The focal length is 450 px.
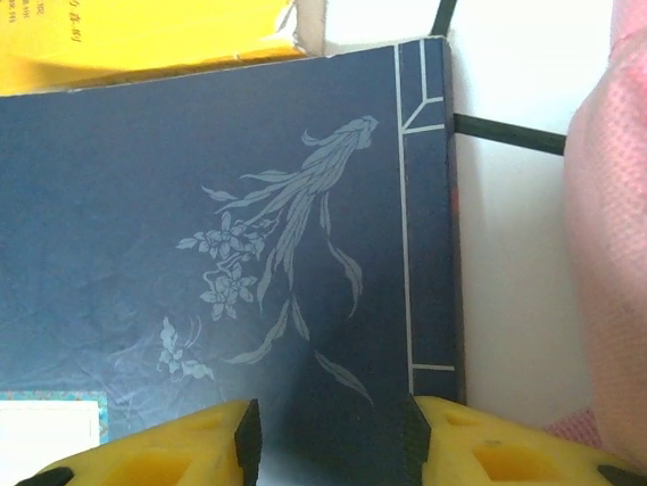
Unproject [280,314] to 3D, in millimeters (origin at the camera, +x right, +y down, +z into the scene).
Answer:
(-10, 16, 100)

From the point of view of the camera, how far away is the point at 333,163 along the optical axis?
9.7 cm

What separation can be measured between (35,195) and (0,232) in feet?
0.052

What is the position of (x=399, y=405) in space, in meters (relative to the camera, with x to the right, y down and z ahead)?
(0.016, 0.034, 0.093)

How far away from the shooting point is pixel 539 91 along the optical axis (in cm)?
9.1

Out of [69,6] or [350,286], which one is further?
[69,6]

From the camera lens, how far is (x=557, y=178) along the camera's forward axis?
0.294ft

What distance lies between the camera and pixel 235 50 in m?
0.106

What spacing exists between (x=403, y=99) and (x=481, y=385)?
63 mm

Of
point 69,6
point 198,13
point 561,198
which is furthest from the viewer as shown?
point 69,6

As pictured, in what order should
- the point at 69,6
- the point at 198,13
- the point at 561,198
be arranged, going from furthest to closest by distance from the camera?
the point at 69,6 → the point at 198,13 → the point at 561,198

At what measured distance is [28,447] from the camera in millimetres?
117

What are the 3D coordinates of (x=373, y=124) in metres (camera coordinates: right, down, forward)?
(0.010, -0.024, 0.094)

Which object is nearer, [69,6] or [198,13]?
[198,13]

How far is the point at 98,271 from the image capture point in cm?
11.3

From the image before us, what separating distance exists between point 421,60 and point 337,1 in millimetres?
33

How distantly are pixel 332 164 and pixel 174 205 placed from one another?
4.0cm

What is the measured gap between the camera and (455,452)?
0.215 feet

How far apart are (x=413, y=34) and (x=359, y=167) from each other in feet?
0.112

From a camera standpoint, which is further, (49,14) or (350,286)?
(49,14)

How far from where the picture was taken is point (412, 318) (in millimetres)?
91

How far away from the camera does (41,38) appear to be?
13.8cm

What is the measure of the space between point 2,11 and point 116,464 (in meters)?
0.153
